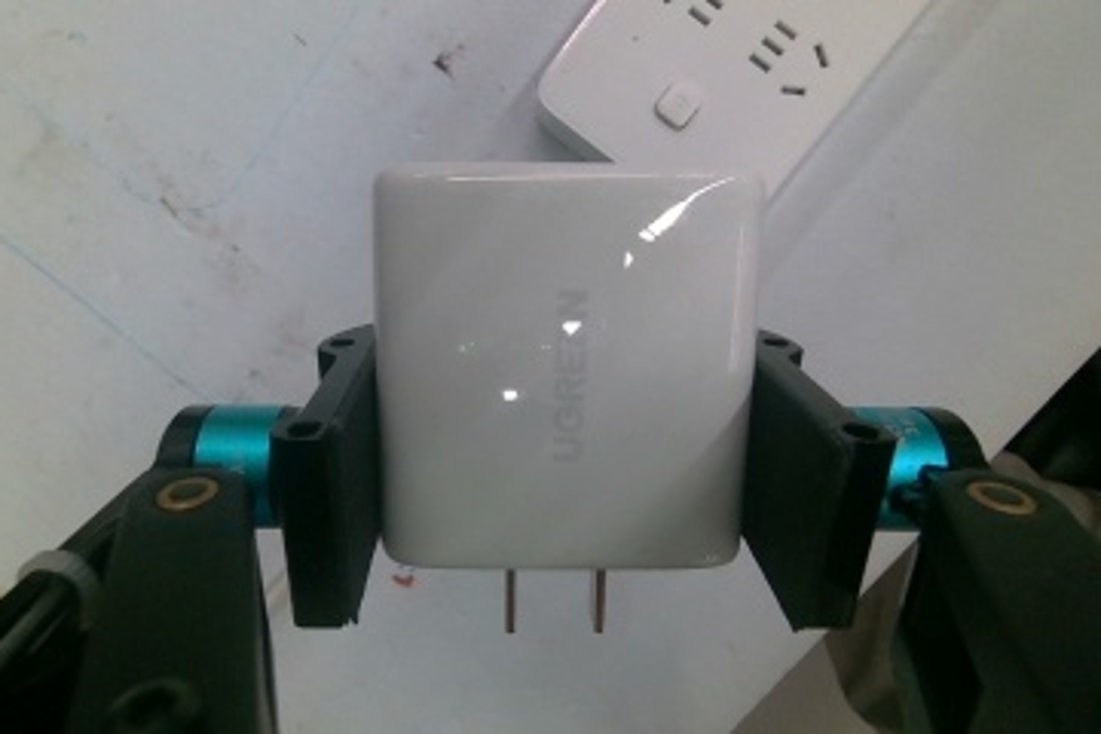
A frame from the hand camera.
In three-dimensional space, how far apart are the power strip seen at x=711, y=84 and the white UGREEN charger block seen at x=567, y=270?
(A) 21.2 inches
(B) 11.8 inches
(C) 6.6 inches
C
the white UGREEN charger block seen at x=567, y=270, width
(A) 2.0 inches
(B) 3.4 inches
A
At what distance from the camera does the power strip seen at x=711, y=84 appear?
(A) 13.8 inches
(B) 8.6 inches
B
